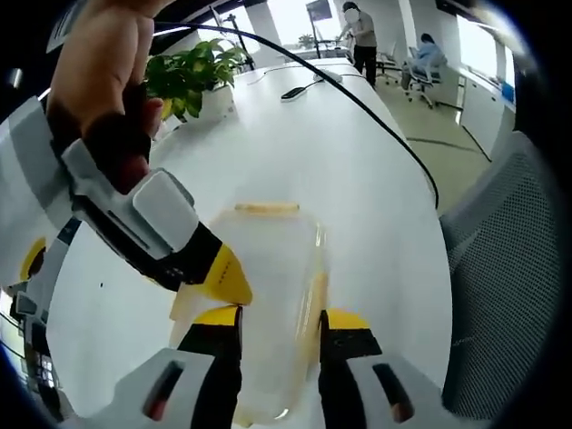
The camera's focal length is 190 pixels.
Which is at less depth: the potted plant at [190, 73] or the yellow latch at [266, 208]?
The yellow latch
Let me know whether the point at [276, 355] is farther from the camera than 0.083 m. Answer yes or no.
Yes
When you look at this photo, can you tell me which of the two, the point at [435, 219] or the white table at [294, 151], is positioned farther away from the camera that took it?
The white table at [294, 151]
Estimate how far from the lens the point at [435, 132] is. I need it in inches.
~64 in
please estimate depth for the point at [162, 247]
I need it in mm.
~69 mm
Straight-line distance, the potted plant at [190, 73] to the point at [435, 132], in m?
~2.48 m
